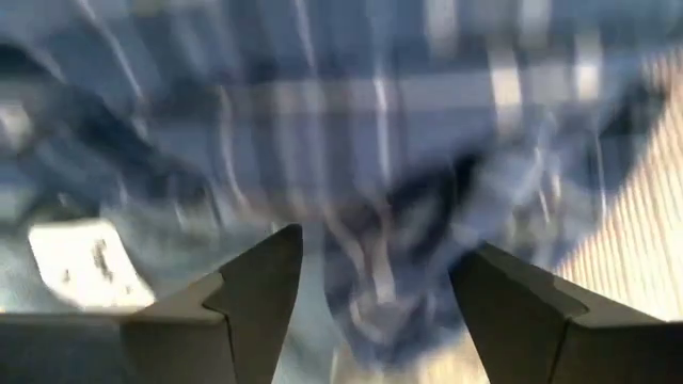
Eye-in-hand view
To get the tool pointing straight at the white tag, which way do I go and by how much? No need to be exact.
left: 11 centimetres; down: 2 centimetres
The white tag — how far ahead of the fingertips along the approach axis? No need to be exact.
~2 centimetres
